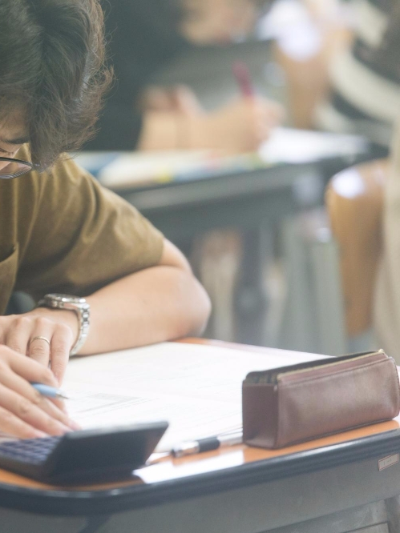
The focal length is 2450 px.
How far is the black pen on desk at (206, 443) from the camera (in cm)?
216.3
